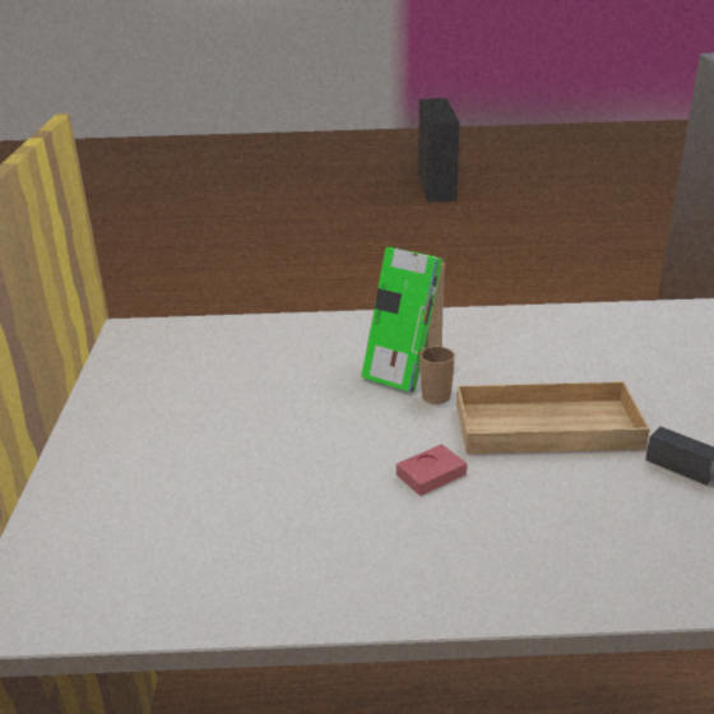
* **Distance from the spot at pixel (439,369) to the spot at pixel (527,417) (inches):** 5.5
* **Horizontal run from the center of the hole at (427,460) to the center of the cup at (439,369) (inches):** 7.1
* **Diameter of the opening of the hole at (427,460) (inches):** 1.0
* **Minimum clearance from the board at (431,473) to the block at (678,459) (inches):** 9.2
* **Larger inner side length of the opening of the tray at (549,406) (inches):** 9.2
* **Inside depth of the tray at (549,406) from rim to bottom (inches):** 1.2
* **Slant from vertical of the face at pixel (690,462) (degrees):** 0
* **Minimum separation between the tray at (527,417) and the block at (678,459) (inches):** 0.4
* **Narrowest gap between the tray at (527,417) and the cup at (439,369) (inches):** 0.5
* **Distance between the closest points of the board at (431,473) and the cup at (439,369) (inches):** 4.7
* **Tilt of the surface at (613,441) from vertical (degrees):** 0
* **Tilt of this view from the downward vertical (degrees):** 60
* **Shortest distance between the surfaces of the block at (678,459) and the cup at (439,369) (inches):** 11.0
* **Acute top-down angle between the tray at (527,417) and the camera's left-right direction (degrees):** 1
